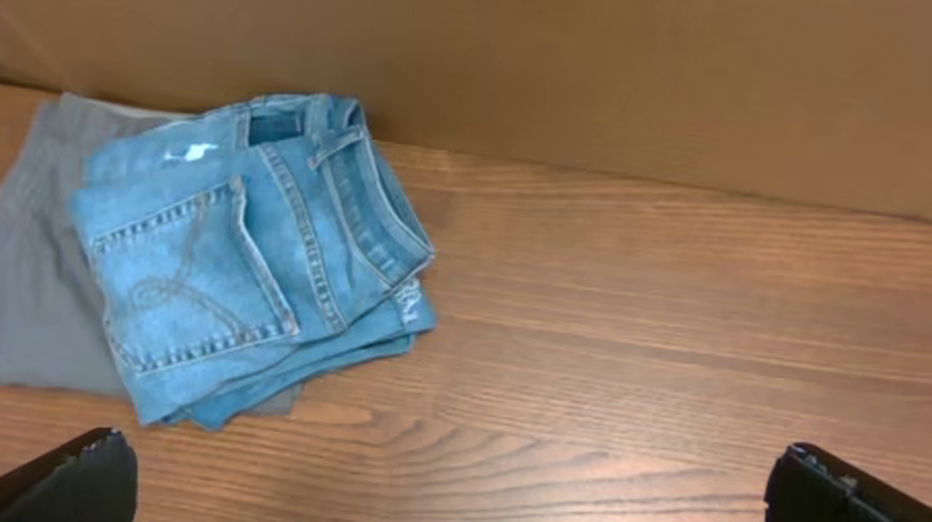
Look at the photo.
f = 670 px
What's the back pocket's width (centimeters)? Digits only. 12.2
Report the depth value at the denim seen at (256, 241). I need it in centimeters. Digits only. 49.7
